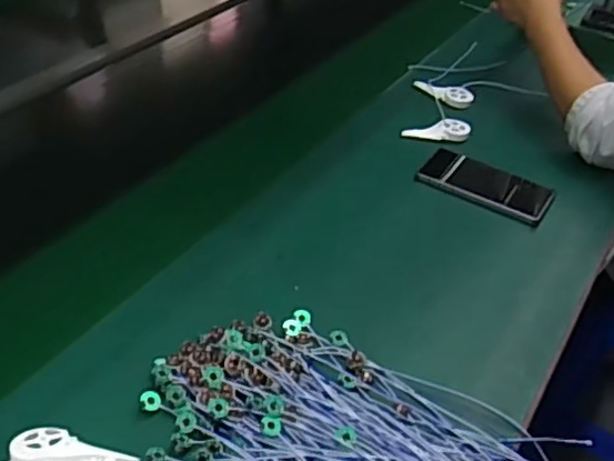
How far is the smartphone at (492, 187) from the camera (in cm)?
84.2
